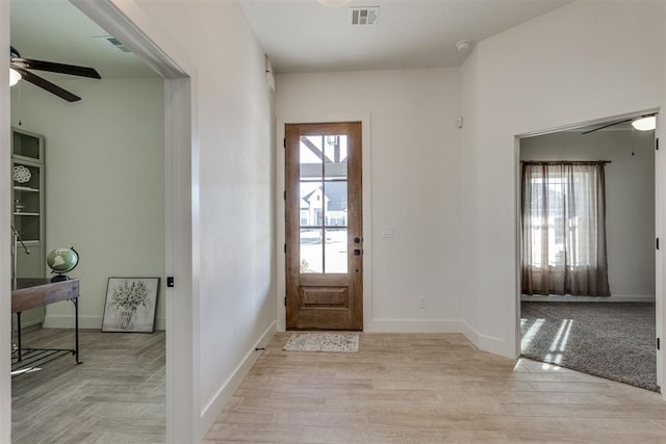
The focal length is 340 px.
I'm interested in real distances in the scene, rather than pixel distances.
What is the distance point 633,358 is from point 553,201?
2.76 metres

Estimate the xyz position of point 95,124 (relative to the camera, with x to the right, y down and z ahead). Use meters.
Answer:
(-2.77, -1.14, 3.96)

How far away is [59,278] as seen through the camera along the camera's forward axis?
2844mm

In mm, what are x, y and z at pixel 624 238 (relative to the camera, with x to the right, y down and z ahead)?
(4508, 257, 5254)

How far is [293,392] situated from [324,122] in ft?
9.19

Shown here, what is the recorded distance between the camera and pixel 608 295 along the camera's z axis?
5242 millimetres

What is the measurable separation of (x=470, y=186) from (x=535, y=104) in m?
0.93

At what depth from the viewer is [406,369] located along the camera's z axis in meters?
2.86

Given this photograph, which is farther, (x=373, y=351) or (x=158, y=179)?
(x=158, y=179)

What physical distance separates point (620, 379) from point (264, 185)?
346cm

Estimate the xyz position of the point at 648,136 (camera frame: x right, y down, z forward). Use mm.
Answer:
(4911, -1327, 5289)

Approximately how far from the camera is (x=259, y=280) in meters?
3.29

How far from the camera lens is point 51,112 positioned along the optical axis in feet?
13.0

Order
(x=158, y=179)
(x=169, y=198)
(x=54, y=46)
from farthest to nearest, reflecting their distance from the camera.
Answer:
(x=158, y=179), (x=54, y=46), (x=169, y=198)

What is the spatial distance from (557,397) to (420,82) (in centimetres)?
324

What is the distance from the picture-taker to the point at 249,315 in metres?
2.95

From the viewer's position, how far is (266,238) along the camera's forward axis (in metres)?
3.58

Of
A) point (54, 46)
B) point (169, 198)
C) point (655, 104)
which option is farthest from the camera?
point (54, 46)

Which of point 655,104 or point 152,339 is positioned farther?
point 152,339

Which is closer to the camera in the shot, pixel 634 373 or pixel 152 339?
pixel 634 373

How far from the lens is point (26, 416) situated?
216 centimetres

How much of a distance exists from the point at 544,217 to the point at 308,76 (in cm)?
409

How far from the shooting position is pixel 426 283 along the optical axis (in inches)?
152
